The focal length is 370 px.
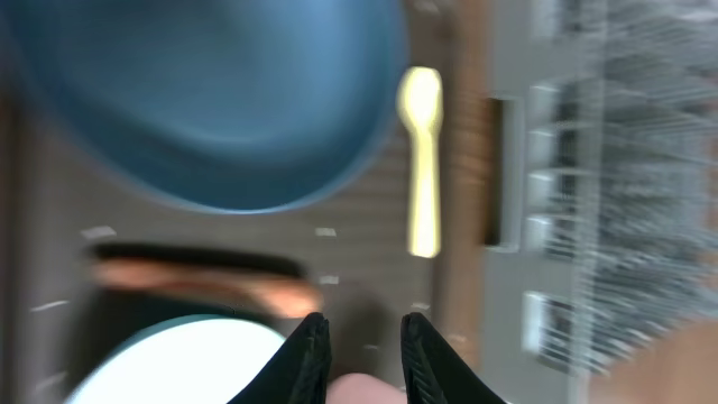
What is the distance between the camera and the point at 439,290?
338mm

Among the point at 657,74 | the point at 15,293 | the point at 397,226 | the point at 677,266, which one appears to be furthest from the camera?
the point at 677,266

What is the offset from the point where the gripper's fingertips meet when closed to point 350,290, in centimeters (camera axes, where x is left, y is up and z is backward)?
(0.8, -3.4, -18.8)

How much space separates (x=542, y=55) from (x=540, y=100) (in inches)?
1.55

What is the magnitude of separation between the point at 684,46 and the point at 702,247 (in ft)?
1.04

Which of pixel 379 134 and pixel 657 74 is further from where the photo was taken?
pixel 657 74

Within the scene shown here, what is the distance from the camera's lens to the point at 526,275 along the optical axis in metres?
0.33

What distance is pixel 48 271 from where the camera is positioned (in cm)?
18.1

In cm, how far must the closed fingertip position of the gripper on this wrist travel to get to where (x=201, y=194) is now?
12.5

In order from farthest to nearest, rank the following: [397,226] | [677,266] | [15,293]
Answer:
[677,266], [397,226], [15,293]

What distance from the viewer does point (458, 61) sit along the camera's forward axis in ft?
1.12

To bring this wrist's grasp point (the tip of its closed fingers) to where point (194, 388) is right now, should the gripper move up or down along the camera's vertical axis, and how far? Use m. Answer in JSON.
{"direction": "down", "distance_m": 0.069}

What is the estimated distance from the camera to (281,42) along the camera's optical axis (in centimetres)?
24.1

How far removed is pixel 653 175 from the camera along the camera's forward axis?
0.56 m

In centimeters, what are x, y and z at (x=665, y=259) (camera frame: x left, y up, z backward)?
(-48.7, -9.2, -57.8)

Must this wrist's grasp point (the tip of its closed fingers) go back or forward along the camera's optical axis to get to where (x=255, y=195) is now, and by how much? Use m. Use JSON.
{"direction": "forward", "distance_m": 0.108}

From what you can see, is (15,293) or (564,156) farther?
(564,156)

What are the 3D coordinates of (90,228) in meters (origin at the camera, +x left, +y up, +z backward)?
(0.143, -0.014, -0.190)

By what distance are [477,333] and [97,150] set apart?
35.5 centimetres

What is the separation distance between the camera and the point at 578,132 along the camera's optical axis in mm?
301

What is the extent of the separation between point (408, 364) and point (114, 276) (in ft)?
0.60

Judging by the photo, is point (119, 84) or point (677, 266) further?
point (677, 266)

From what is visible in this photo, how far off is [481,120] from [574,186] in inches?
4.30

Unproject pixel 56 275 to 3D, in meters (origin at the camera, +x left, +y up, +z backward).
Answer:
(0.155, -0.037, -0.183)

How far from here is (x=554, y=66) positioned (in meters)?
0.31

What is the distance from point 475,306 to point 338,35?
286 millimetres

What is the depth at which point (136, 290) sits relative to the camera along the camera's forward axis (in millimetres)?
203
